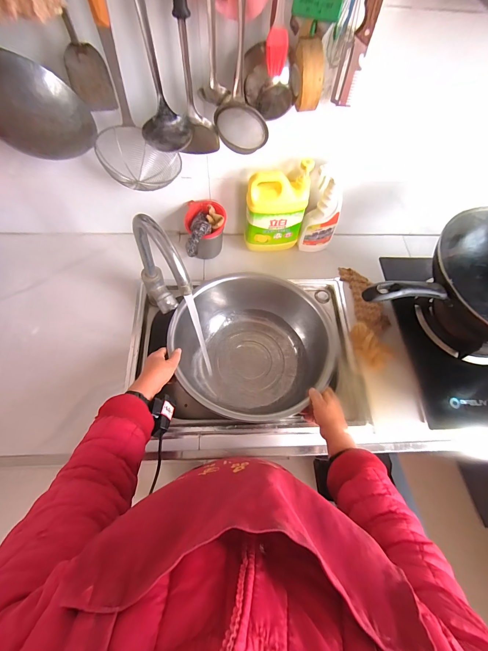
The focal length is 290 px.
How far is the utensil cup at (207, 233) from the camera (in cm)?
78.1
